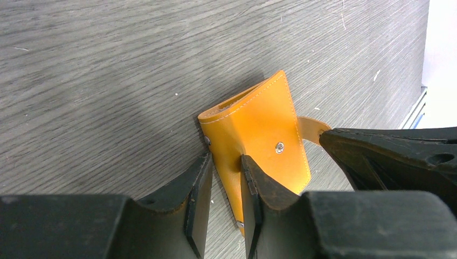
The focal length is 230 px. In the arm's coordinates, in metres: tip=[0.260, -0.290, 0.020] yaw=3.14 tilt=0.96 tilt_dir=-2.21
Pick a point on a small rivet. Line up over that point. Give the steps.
Small rivet: pixel (279, 145)
Spot straight below the gripper: (223, 158)
Offset right in the picture ≈ 0.046 m
Offset up in the picture ≈ 0.003 m
Picture right, in the arm's axes = (cos(yaw), sin(yaw)) = (cos(3.14), sin(3.14)) = (-1.000, 0.002)
Picture up, in the arm's axes = (-sin(yaw), cos(yaw)) = (-0.002, -1.000)
Move = offset right * picture right + offset up * picture up = 0.046 * (-1.000, 0.002) + 0.003 * (-0.002, -1.000) = (-0.046, -0.003) m
New position = tip + move = (0.260, -0.290) + (-0.046, -0.003) = (0.214, -0.293) m
Distance to move = sqrt((-0.046)^2 + (-0.003)^2) = 0.046 m
Already lined up (within 0.02 m)? 0.046 >= 0.02, so no
